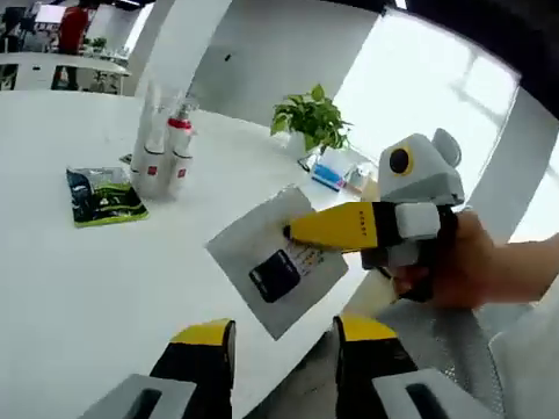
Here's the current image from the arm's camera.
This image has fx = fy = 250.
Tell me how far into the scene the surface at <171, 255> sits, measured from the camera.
29cm
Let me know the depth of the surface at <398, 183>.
19cm
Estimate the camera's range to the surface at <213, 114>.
128cm
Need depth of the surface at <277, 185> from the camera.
71cm
